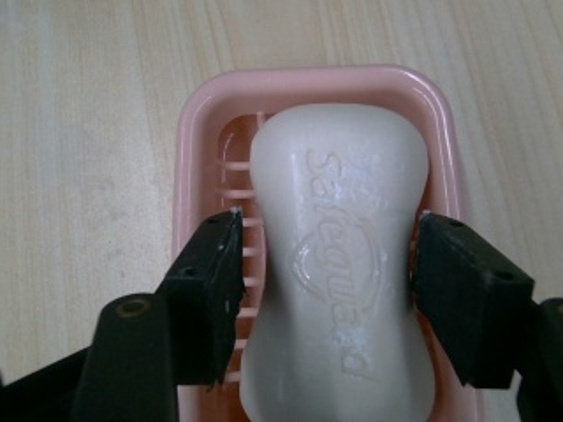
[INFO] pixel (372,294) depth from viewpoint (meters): 0.076
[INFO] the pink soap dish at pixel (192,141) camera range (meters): 0.117
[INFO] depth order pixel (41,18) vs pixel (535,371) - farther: pixel (41,18)
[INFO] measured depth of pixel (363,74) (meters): 0.117
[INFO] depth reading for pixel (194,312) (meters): 0.067
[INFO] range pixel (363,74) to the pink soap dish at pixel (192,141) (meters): 0.056
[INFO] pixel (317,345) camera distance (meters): 0.075
